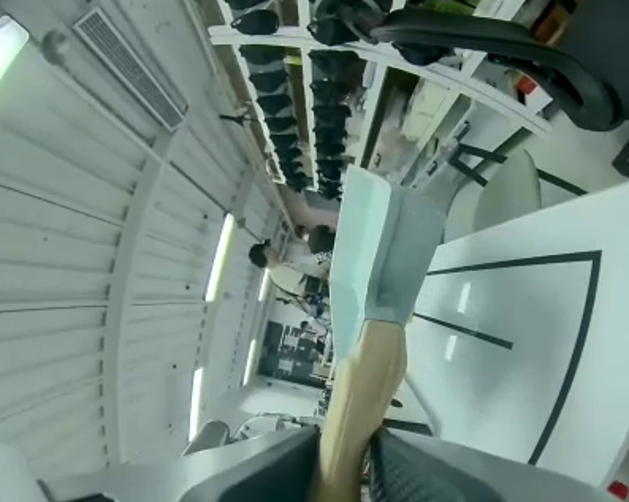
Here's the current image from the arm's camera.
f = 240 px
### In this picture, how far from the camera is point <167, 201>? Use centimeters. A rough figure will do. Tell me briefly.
Point <167, 201> has a depth from the camera of 270 cm.

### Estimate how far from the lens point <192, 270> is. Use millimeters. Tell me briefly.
The camera sees point <192, 270> at a depth of 3489 mm.

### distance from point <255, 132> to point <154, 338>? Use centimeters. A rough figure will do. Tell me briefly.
The straight-line distance between point <255, 132> and point <154, 338> is 321 cm.

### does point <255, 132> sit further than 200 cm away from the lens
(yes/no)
yes

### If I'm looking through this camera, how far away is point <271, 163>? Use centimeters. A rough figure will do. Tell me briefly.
Point <271, 163> lies at roughly 301 cm from the camera.

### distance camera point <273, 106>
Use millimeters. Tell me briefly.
The range from the camera to point <273, 106> is 1814 mm.

